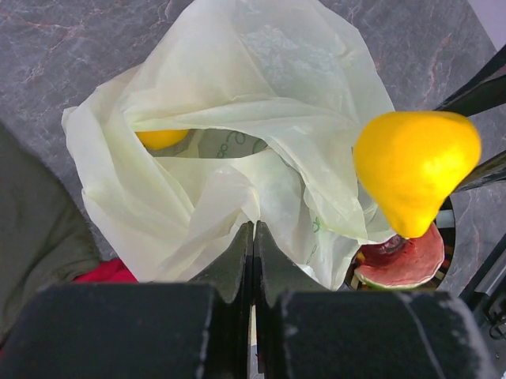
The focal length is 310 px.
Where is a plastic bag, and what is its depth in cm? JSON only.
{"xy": [278, 74], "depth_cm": 32.3}
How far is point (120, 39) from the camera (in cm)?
35.6
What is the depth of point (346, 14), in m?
0.467
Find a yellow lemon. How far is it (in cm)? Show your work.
Location: (412, 155)
Edge pixels: (378, 202), (446, 112)
Size in pixels = sqrt((446 - 378)^2 + (202 - 112)^2) = 113 px
Actual size: about 6.6 cm
Distance = focal length * actual size / size in pixels = 310 * 6.6 / 113 = 18.1 cm
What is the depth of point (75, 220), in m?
0.313
